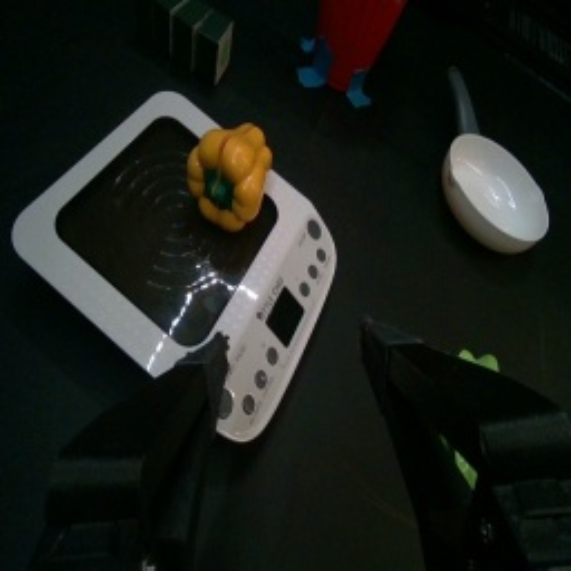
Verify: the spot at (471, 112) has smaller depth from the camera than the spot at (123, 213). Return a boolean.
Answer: False
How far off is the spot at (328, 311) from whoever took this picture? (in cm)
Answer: 27.8 centimeters.
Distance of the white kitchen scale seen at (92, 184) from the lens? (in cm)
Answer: 23.4 centimeters.
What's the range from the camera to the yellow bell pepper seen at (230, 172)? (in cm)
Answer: 21.7 centimeters.
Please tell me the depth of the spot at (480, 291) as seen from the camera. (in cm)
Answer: 32.7 centimeters.
